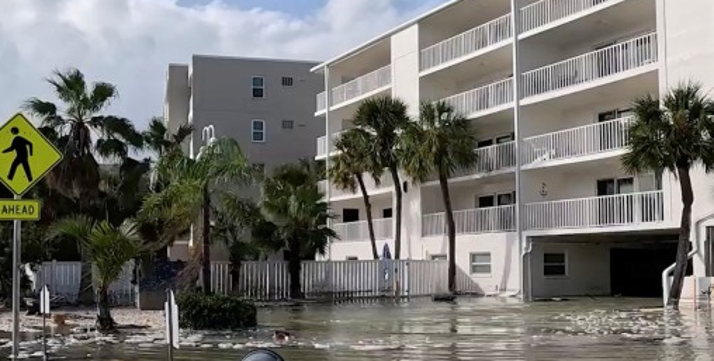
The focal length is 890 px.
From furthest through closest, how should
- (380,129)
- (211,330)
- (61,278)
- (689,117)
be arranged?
1. (380,129)
2. (61,278)
3. (689,117)
4. (211,330)

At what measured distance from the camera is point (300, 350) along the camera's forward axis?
15105 millimetres

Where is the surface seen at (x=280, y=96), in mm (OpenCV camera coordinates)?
(-4419, -4809, 51026)

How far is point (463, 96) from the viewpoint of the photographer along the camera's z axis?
36933mm

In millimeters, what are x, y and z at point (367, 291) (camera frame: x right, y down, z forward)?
(396, 4341, 34504)

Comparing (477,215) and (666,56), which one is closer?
(666,56)

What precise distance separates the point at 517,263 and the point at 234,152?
48.0 feet

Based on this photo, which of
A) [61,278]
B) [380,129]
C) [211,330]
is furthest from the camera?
[380,129]

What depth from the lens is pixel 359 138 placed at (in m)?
36.3

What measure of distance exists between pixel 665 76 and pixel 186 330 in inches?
672

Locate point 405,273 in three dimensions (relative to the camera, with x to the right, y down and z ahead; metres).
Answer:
(1.91, 3.71, 35.35)

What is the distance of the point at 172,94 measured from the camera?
5535 cm

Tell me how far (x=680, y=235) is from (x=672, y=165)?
8.42 feet

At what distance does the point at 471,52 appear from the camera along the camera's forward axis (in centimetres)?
3615

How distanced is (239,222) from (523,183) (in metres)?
10.6

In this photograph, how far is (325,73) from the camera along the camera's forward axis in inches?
1857

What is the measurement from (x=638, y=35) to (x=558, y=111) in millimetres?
3906

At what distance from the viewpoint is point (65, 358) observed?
14.0 m

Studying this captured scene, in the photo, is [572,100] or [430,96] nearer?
[572,100]

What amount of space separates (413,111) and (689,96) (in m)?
15.9

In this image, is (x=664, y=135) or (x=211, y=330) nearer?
(x=211, y=330)

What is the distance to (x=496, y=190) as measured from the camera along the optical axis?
36.6 metres

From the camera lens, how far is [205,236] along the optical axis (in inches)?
947
